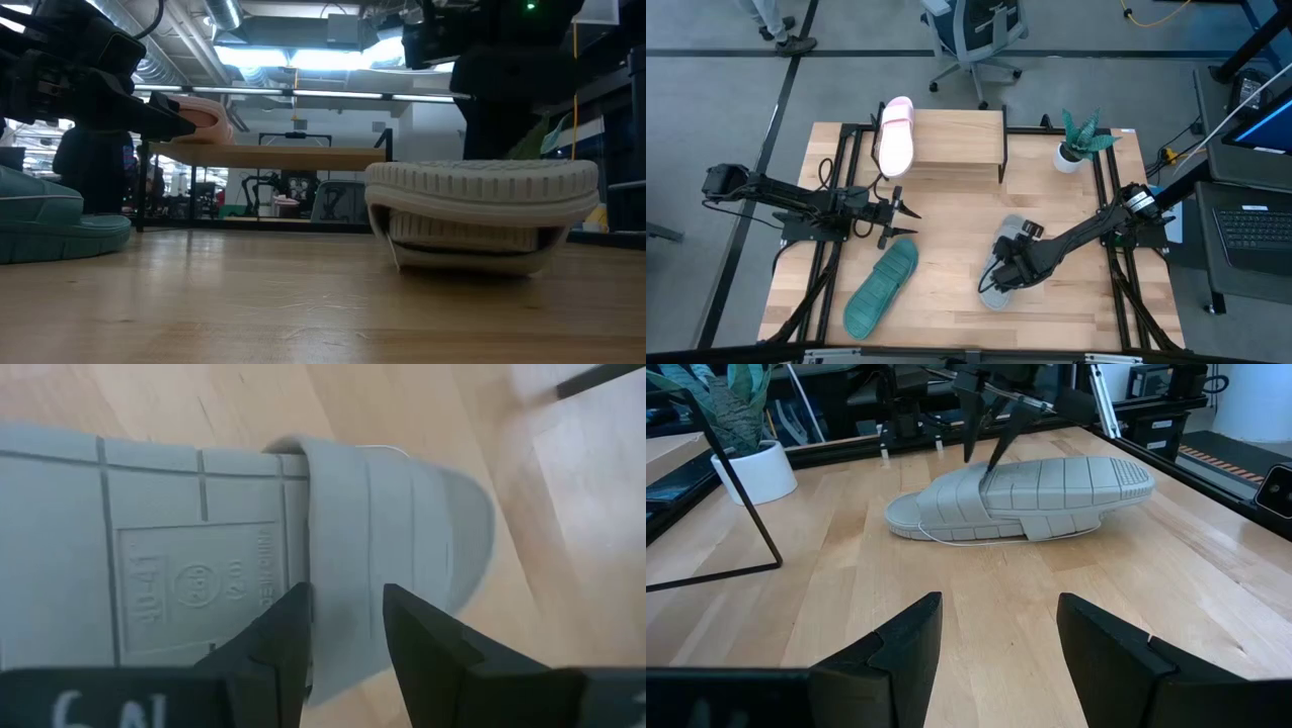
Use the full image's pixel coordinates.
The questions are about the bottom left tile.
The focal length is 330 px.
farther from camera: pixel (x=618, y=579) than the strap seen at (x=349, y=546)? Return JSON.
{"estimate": true}
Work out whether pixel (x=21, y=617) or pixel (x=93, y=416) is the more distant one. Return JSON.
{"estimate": "pixel (x=93, y=416)"}
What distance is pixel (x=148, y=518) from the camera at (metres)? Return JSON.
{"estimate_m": 0.095}
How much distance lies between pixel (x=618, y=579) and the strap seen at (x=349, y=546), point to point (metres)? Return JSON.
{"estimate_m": 0.284}
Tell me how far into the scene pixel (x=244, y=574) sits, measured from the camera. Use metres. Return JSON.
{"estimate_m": 0.106}
